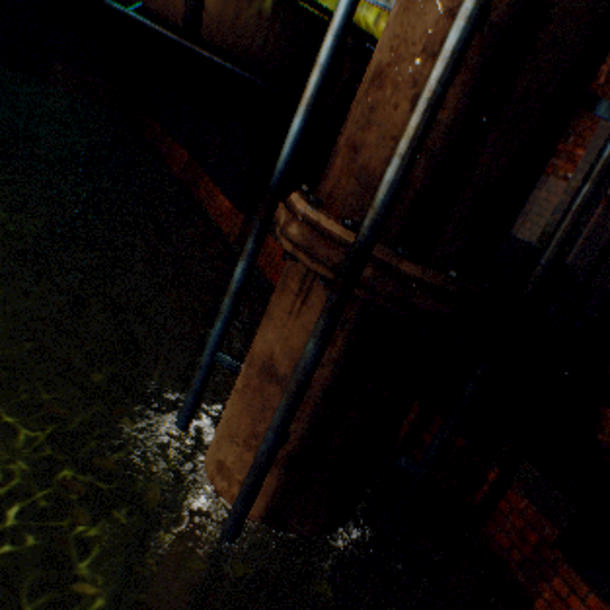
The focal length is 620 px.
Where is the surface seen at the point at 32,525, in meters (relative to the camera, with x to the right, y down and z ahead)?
(-3.50, 2.90, 8.03)

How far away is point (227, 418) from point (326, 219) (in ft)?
4.47

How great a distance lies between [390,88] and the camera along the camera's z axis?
10.0ft

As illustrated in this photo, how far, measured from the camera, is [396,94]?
9.90 feet

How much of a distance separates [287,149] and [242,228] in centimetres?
583

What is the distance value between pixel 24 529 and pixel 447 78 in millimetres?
7717

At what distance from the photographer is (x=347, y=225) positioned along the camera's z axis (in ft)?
9.98

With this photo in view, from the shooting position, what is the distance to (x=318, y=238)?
306 centimetres

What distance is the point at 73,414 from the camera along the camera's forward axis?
10458mm

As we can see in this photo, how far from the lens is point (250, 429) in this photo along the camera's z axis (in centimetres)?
348

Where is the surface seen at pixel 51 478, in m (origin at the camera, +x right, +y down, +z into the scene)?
(-3.58, 2.54, 8.96)

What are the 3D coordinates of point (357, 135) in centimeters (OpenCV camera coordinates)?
(27, -78, 317)

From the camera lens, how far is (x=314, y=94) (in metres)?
3.58

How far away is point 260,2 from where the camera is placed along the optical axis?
865cm

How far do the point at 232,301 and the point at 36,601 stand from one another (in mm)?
5278

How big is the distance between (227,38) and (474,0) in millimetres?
6763

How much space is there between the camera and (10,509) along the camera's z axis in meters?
8.18
